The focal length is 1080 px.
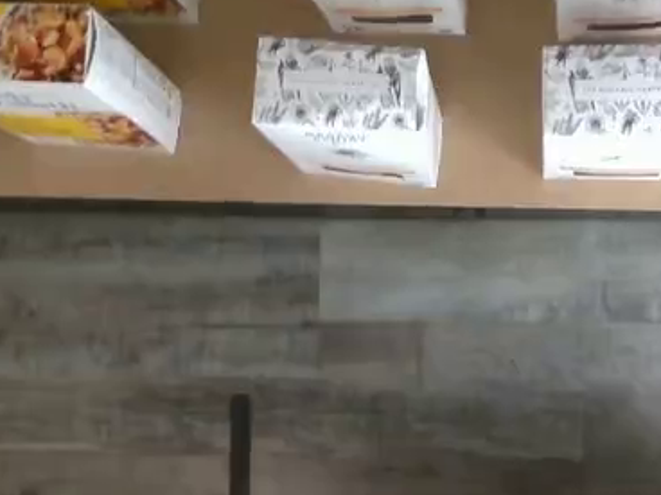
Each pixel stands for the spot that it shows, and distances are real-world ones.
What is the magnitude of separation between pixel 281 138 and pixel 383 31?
0.216 metres

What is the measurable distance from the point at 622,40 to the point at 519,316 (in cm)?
26.6

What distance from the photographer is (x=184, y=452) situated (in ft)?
3.394

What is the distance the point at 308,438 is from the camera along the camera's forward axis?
1.013 m

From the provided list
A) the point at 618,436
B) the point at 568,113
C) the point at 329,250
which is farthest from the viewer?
the point at 329,250

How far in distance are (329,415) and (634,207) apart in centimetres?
34.0

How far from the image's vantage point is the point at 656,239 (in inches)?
38.38

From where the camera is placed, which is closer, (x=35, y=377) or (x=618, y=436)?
(x=618, y=436)

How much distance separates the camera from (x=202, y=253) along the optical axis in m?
1.059

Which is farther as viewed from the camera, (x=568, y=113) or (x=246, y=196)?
(x=246, y=196)

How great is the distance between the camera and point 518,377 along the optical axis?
982 millimetres

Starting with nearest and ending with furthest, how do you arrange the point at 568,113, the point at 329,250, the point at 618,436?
the point at 568,113
the point at 618,436
the point at 329,250

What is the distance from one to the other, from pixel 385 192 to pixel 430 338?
14.7 cm

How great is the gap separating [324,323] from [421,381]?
4.22 inches

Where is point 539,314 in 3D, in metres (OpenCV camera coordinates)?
(0.193, 0.062, 0.986)

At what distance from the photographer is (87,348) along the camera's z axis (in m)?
1.067

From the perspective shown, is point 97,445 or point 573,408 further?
point 97,445

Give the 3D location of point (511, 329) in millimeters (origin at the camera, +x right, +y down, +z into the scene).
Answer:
(167, 76, 990)

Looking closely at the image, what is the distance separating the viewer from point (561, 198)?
3.085 feet

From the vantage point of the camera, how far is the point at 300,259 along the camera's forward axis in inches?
40.92

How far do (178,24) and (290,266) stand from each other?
246 mm

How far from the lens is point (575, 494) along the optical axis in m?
0.958

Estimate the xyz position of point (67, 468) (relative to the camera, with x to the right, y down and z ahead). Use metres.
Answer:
(-0.247, 0.210, 1.054)
